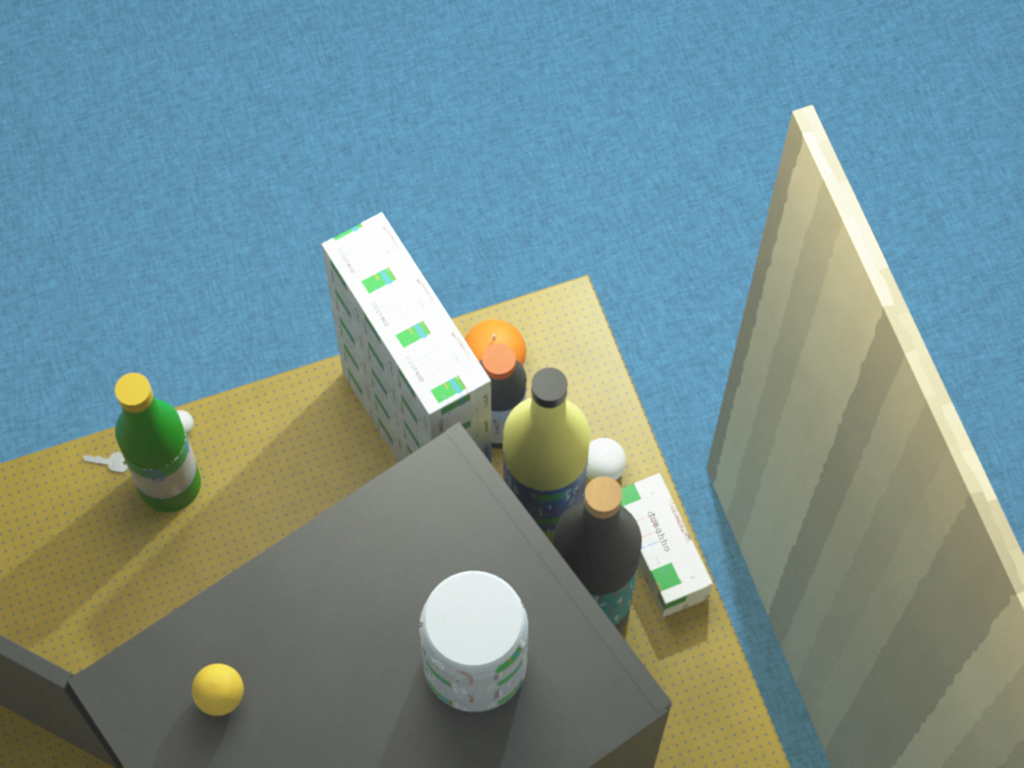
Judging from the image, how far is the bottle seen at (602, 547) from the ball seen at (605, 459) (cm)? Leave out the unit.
24

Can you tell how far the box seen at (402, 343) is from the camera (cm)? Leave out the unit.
186

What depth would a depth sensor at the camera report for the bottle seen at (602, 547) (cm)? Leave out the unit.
185

